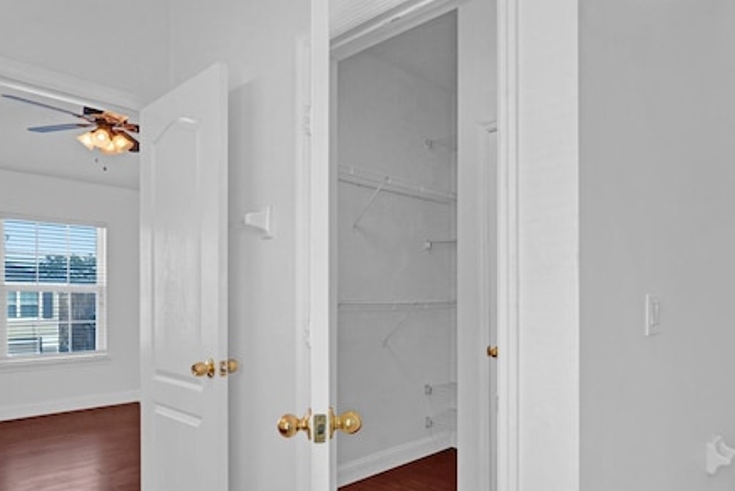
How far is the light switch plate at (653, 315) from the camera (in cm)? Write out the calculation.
Endpoints: (652, 295), (652, 336)
Physical size: about 12.2 cm
Size in the image = 336 - 295 = 41 px
Focal length: about 520 px
Depth = focal length * physical size / size in the image = 520 * 12.2 / 41 = 154.7 cm
